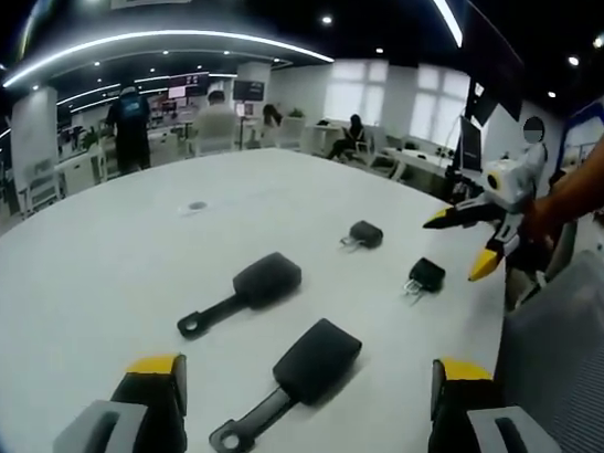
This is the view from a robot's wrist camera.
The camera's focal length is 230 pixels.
Operator: Guess how far pixel (295, 82) is from the lens. (Unit: cm)
Robot: 594.7 cm.
Operator: Guess how far pixel (411, 337) is from the lens. (Unit: cm)
Robot: 22.7 cm.
Operator: Guess how far pixel (183, 202) is from the lens. (Unit: cm)
Robot: 51.2 cm.
